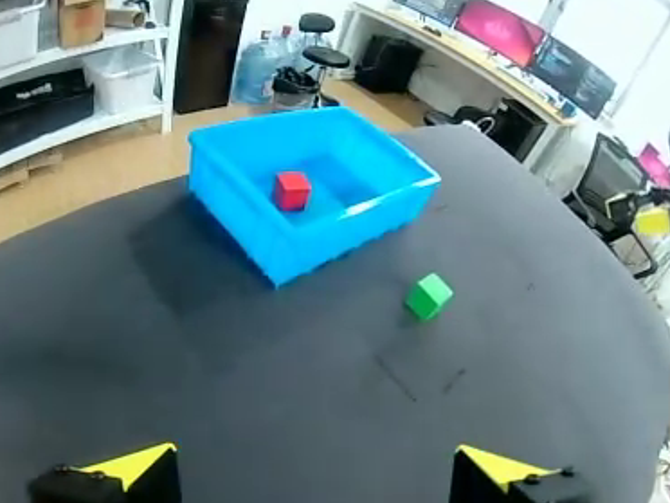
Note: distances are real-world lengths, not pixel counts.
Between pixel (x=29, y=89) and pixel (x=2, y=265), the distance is 159.0 cm.
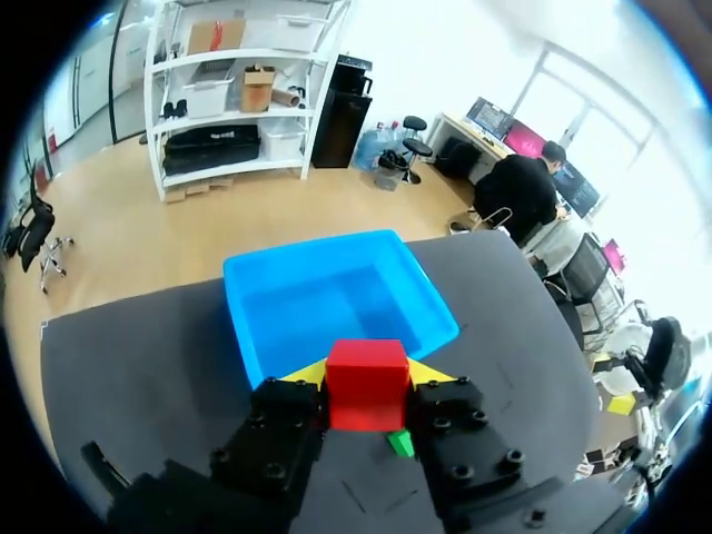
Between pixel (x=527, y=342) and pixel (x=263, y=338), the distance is 47.7 cm.
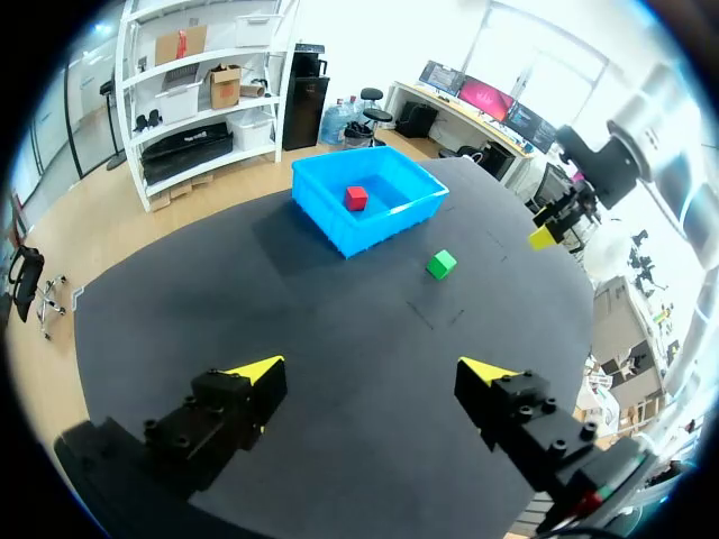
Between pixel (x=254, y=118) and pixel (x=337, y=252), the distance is 173.0 cm.
